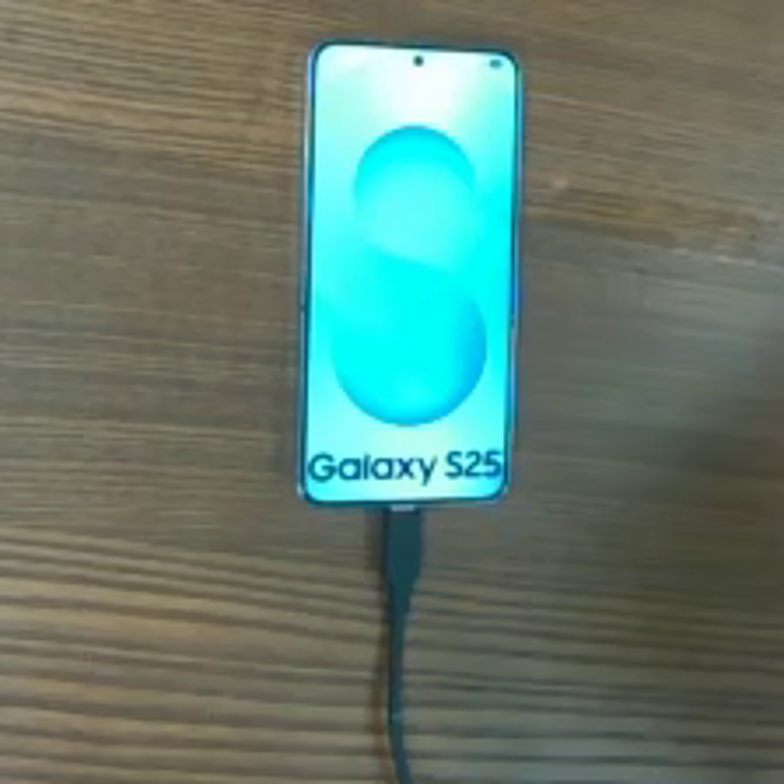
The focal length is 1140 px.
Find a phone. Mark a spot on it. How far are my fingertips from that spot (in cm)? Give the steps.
Where the fingertips would meet: at (299, 638), depth ≈ 9.5 cm
Phone: at (414, 106), depth ≈ 35.7 cm
Forward = object depth − fingertip depth = 35.7 − 9.5 = 26.2 cm
Right of the fingertips ≈ 3.4 cm
Down from the fingertips ≈ -7.5 cm
Distance = √(forward² + right² + down²) = √(26.2² + 3.4² + (-7.5)²) = 27.5 cm
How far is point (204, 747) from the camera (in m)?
0.354
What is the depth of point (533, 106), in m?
0.374
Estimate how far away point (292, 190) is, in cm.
35.6
